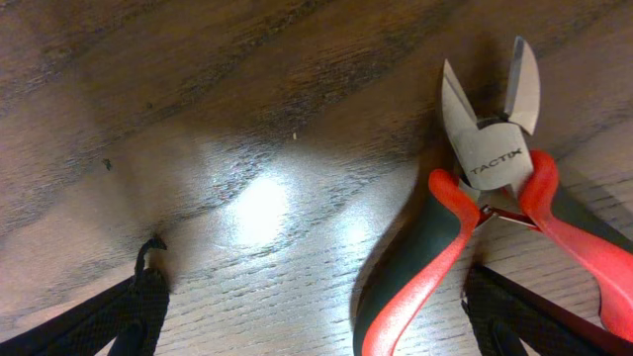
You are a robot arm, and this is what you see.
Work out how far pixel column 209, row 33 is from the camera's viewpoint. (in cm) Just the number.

6.2

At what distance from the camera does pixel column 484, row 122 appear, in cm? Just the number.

6.3

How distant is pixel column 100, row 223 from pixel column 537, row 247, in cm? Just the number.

12.0

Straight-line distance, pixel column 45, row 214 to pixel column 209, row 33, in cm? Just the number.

6.7

